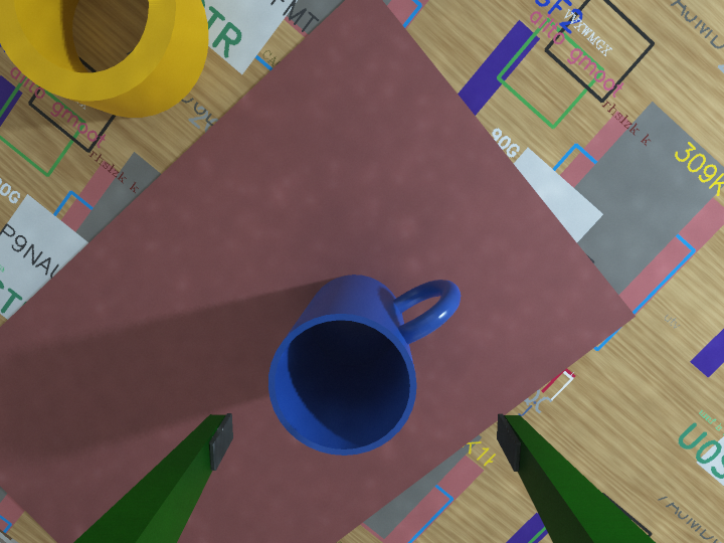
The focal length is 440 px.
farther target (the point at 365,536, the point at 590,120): the point at 365,536
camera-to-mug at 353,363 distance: 31.4 cm
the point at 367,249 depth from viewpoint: 30.6 cm
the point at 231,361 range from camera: 32.1 cm
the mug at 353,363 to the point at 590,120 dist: 22.7 cm
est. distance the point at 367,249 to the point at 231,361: 12.7 cm
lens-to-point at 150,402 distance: 32.8 cm
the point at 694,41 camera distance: 28.1 cm
